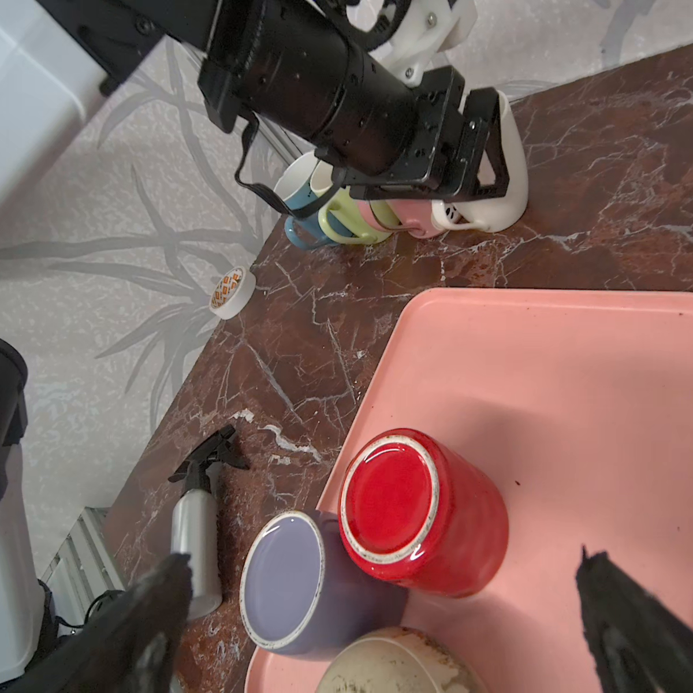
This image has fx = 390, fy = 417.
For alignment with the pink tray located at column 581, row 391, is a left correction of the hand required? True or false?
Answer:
False.
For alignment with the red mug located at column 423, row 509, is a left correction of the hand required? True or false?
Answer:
False.
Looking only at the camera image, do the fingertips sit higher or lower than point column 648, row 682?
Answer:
In the camera image, the fingertips appear higher than point column 648, row 682.
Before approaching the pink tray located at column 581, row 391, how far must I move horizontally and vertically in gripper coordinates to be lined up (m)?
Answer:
Shift 0.149 m right and 0.065 m down.
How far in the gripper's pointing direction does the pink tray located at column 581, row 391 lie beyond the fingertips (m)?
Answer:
About 0.177 m along the axis.
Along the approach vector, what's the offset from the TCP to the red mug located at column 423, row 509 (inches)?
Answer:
Approx. 3.8 in.
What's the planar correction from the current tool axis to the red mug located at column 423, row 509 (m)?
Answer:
You'd move 0.026 m right and 0.086 m down.
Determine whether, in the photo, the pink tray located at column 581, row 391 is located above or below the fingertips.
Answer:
The pink tray located at column 581, row 391 appears above the fingertips in the photo.
